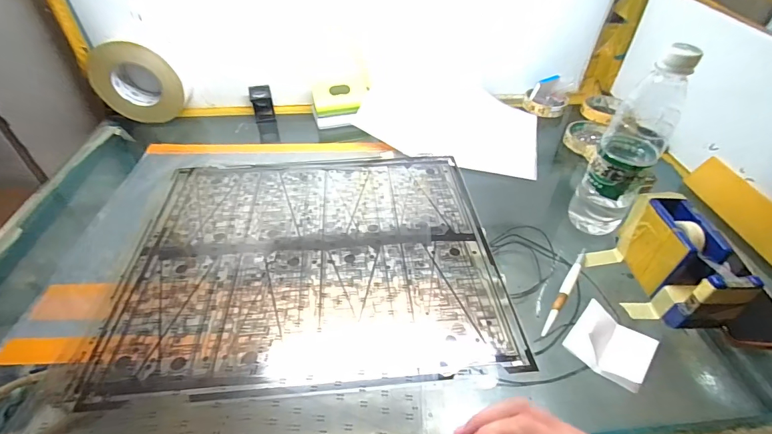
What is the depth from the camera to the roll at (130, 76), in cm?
66.3
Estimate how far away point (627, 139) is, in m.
0.402
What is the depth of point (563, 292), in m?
0.412
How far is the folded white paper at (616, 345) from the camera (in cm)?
35.7
